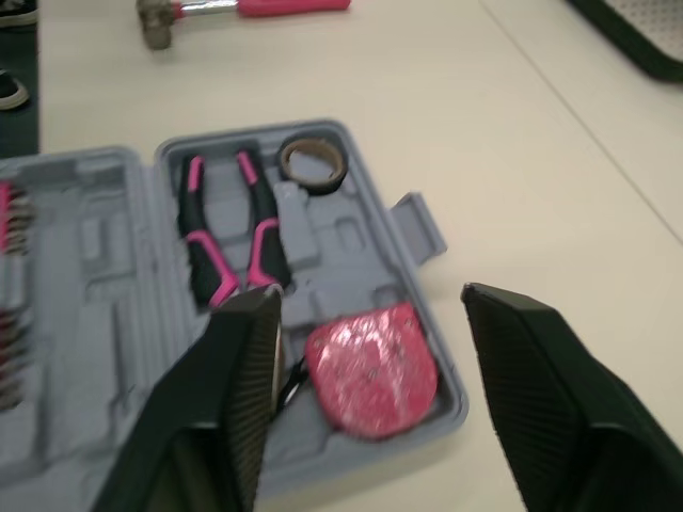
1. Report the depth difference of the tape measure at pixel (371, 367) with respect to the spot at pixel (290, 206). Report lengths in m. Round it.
about -0.05 meters
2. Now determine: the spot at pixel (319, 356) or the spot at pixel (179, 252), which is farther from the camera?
the spot at pixel (179, 252)
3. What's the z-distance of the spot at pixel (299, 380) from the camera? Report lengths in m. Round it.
about 0.20 meters
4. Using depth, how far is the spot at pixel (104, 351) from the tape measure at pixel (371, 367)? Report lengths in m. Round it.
about 0.13 meters
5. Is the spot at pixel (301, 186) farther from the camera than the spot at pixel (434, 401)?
yep
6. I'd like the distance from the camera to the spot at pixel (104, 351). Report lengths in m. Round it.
about 0.20 meters
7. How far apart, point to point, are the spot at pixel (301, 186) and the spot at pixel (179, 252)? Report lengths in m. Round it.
about 0.08 meters
